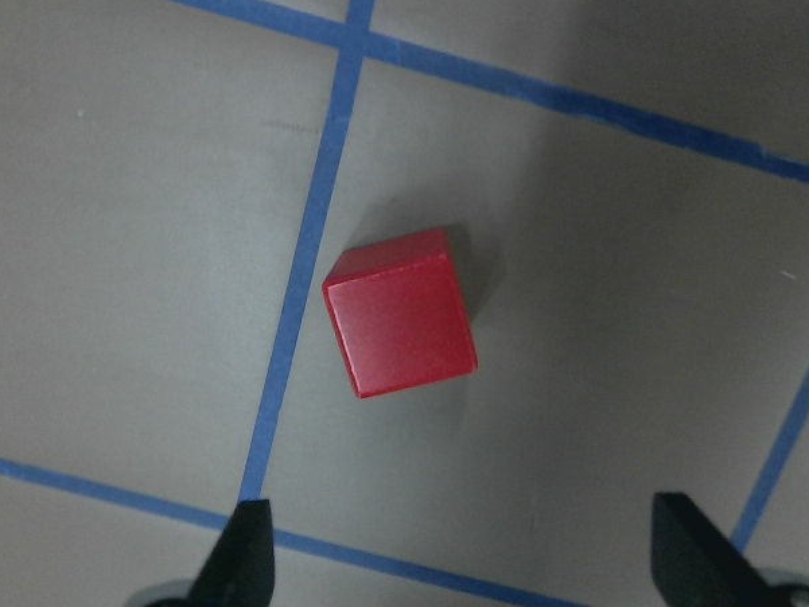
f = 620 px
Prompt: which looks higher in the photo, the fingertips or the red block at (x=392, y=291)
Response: The red block at (x=392, y=291).

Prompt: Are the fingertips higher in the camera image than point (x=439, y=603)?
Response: Yes.

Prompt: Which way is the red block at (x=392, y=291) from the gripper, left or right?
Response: Left.

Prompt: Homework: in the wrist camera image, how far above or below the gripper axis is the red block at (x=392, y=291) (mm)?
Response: Up 48 mm.

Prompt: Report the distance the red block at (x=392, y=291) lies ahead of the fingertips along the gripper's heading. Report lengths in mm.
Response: 72 mm.

